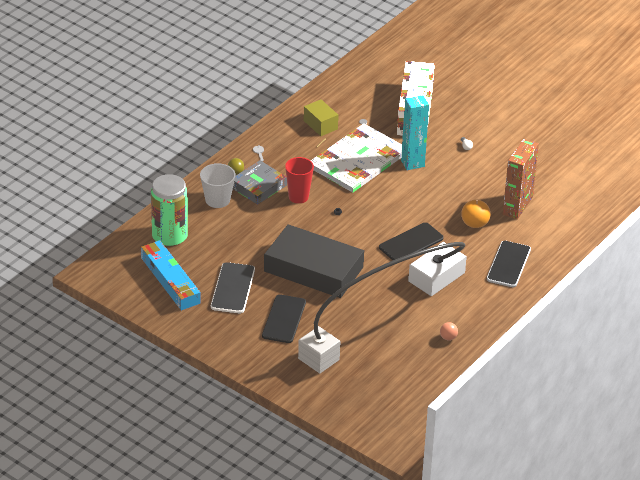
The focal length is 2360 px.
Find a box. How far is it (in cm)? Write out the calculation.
Pixel: (313, 260)
Edges: (270, 246), (357, 275)
Span in the image = √((357 - 270)² + (275 - 246)²) = 92 px
Real span ≈ 20.8 cm
Distance from the camera = focal length · real span / span in the image = 2360 · 20.8 / 92 = 533.6 cm
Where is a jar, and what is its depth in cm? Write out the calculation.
Pixel: (169, 210)
Edges: (168, 174), (170, 245)
Span in the image = √((170 - 168)² + (245 - 174)²) = 71 px
Real span ≈ 16.7 cm
Distance from the camera = focal length · real span / span in the image = 2360 · 16.7 / 71 = 555.1 cm
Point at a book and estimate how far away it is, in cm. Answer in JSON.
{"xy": [357, 157], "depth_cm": 565.2}
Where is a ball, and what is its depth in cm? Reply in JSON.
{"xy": [448, 331], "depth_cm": 517.6}
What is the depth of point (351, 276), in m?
5.32
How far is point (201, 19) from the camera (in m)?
7.68
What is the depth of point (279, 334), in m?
5.19
